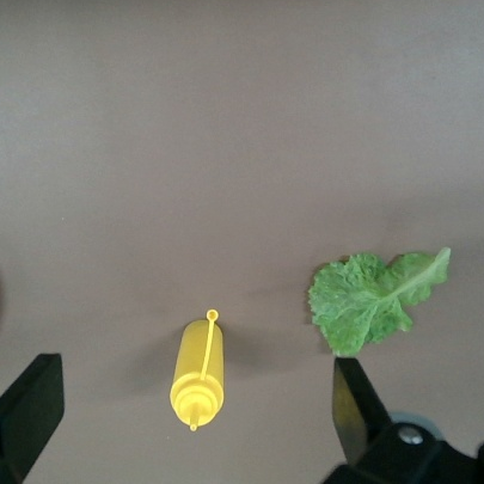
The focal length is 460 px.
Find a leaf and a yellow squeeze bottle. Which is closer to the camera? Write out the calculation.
Leaf: pixel (357, 295), depth ≈ 53.3 cm
Yellow squeeze bottle: pixel (198, 375), depth ≈ 41.5 cm
Depths: 41.5 < 53.3
Closer: yellow squeeze bottle
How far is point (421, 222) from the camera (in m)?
0.548
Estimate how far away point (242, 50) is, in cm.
52.0
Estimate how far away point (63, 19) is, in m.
0.509
